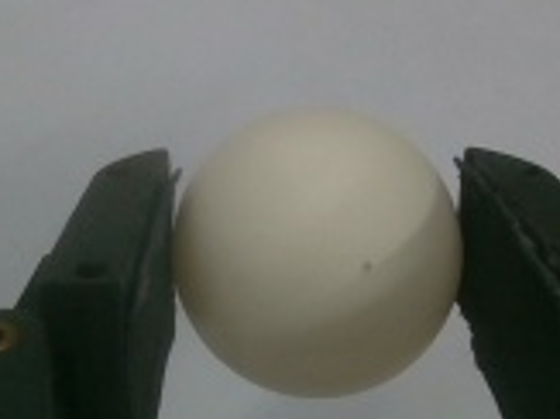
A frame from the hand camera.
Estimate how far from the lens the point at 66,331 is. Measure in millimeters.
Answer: 72
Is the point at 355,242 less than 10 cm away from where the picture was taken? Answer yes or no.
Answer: yes
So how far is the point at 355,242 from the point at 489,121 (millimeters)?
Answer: 208
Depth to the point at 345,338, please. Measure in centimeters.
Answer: 8.6
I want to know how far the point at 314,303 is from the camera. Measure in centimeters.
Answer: 8.6
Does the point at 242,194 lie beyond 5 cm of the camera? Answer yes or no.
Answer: yes
